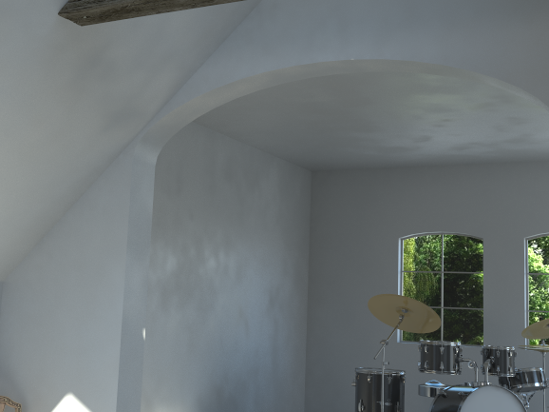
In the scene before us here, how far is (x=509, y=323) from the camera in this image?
9.23 m

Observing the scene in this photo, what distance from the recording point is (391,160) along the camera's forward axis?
9552 mm

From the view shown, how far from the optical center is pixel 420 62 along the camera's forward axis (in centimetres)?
459

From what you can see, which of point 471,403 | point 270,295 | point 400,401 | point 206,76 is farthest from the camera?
point 270,295

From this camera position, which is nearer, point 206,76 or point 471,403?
point 206,76

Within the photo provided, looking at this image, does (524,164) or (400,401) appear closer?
(400,401)

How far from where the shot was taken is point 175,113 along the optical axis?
17.4 feet

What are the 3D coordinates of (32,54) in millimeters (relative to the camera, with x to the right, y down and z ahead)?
(-1235, -772, 4216)

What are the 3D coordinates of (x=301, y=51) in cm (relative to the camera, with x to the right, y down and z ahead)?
(16, -90, 490)

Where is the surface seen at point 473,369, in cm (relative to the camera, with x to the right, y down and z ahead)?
(214, 176, 934)

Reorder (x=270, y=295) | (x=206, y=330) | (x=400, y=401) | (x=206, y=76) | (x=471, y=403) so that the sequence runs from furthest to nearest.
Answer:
(x=270, y=295), (x=206, y=330), (x=400, y=401), (x=471, y=403), (x=206, y=76)

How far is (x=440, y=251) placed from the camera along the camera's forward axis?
9.77m

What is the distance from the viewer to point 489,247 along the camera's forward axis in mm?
9428

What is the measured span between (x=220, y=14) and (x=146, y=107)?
29.2 inches

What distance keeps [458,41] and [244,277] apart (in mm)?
4802

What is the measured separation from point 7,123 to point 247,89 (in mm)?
1519

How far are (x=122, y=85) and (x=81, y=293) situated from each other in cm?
141

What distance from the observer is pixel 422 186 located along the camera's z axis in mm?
9844

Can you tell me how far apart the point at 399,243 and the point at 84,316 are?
529 cm

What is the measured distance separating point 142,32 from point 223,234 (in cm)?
404

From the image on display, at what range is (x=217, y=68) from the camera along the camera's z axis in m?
5.14

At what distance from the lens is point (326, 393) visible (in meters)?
10.0

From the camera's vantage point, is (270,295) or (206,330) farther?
(270,295)
